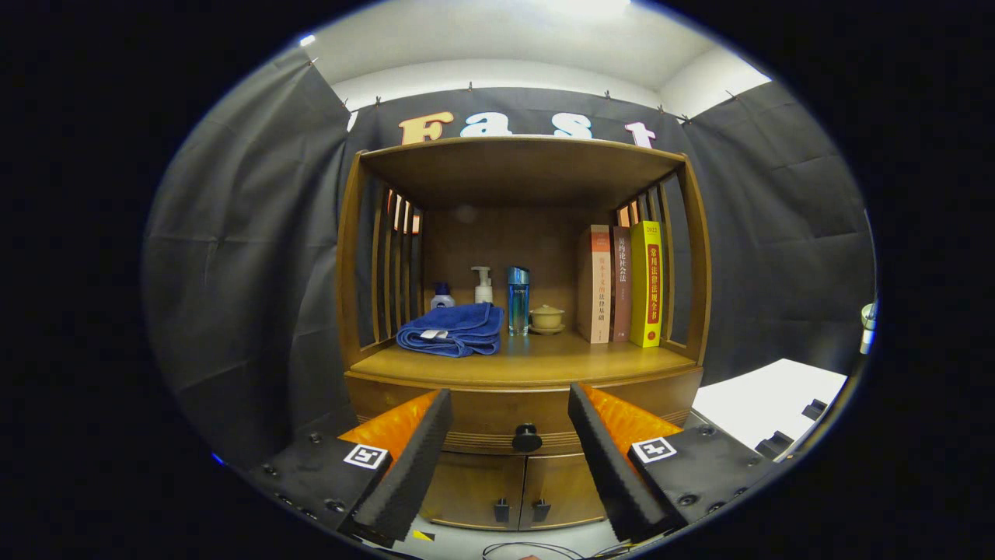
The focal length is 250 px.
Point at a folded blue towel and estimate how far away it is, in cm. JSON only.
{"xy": [452, 329], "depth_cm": 44.6}
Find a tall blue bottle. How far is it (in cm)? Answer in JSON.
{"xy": [518, 301], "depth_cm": 62.7}
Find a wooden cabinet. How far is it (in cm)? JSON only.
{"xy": [522, 257], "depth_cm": 67.9}
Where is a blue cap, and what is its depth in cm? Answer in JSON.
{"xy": [441, 295], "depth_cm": 64.7}
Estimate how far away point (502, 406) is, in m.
0.30
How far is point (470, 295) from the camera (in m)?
0.69
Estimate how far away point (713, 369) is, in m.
0.86
